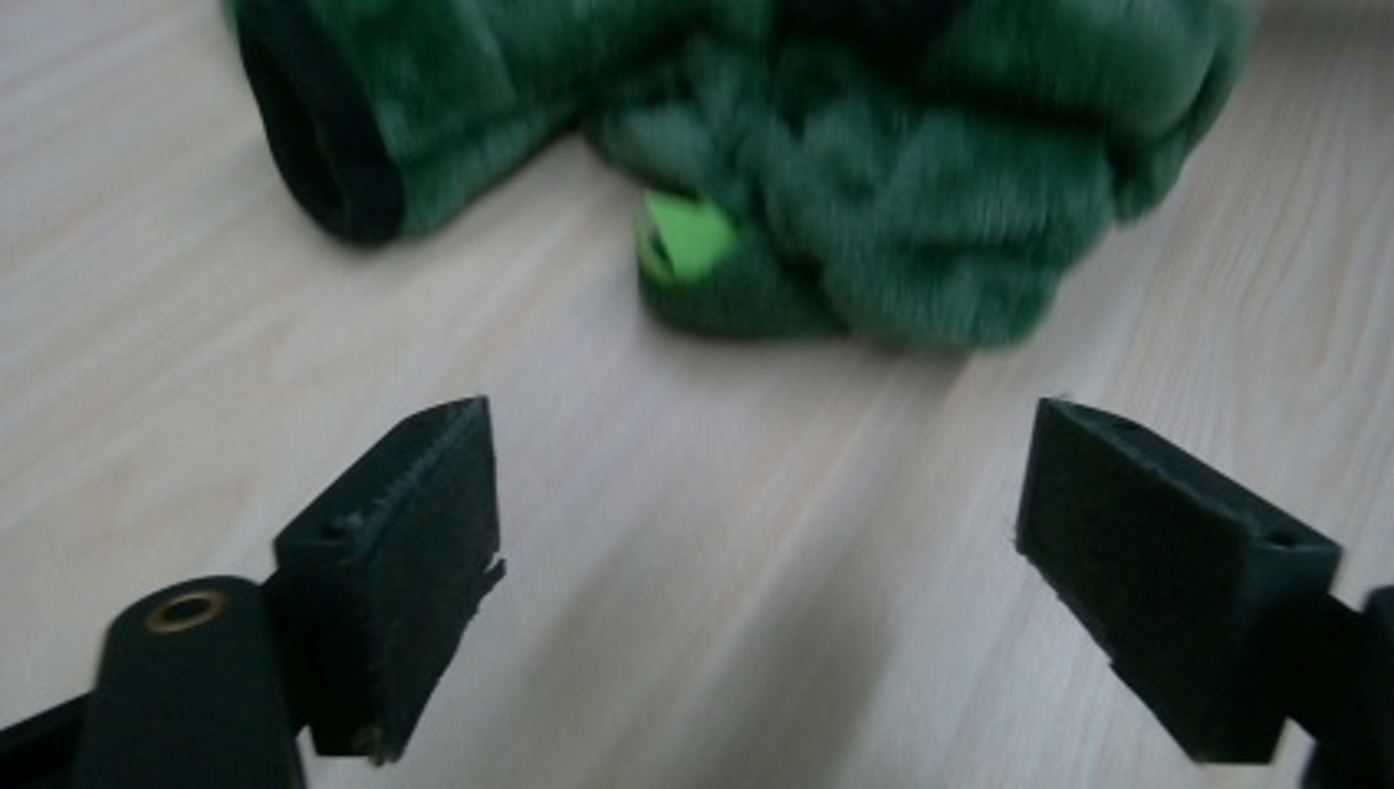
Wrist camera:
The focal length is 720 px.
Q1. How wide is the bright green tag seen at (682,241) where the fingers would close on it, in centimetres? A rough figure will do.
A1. 2 centimetres.

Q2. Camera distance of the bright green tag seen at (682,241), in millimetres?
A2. 142 millimetres.

